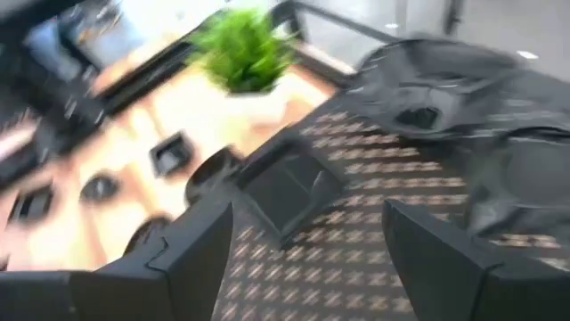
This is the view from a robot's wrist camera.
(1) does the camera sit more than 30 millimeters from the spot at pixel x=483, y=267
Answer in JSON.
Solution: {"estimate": true}
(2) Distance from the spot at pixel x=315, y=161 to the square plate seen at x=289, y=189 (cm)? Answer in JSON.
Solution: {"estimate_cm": 2.6}
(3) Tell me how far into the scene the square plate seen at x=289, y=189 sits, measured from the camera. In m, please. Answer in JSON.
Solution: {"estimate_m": 0.187}
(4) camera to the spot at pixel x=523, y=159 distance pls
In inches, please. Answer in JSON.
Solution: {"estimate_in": 6.3}
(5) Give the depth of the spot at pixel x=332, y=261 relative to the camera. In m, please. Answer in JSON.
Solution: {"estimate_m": 0.156}
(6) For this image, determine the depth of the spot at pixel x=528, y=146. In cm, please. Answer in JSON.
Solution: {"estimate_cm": 16.3}
